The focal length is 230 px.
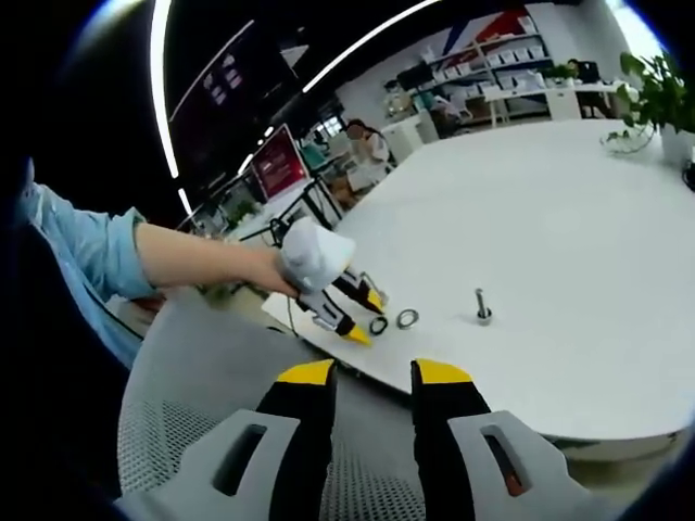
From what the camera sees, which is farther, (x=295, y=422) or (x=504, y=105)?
(x=504, y=105)

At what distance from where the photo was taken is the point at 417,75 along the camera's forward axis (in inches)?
114.57

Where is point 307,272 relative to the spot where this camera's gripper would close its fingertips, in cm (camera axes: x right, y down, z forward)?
(-6.8, -4.4, 10.8)

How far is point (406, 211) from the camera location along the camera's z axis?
63.1cm

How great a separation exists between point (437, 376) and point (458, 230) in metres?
0.403

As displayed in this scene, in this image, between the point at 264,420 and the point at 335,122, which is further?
the point at 335,122

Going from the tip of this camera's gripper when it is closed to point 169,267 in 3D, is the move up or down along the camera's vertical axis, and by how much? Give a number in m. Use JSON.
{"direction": "up", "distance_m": 0.048}

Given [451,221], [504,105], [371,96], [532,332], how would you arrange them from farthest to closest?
[371,96] > [504,105] > [451,221] > [532,332]

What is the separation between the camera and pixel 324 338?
40.4 centimetres

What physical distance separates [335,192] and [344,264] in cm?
263.5

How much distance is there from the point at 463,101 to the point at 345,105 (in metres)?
2.559

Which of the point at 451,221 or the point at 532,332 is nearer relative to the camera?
the point at 532,332

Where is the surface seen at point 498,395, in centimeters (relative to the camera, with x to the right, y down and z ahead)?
(14.6, 14.3, 18.3)

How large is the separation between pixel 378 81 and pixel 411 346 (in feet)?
17.759

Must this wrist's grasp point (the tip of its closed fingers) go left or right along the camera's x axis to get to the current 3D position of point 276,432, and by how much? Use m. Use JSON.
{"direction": "left", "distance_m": 0.037}

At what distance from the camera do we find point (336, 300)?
1.564ft

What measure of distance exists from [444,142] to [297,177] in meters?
0.780

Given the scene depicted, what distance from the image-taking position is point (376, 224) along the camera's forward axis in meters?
0.662

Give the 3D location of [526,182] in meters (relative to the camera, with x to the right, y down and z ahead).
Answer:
(0.398, -0.192, 0.430)

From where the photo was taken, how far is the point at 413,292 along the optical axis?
379mm

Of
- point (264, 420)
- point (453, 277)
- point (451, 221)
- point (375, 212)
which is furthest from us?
point (375, 212)

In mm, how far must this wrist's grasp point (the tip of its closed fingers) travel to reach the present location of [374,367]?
198

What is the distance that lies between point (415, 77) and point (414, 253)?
4.116 meters

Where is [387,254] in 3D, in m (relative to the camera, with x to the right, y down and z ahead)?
(0.056, -0.016, 0.510)

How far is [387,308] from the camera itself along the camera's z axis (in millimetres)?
381

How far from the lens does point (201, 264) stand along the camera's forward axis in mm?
245

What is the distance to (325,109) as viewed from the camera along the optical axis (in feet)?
13.849
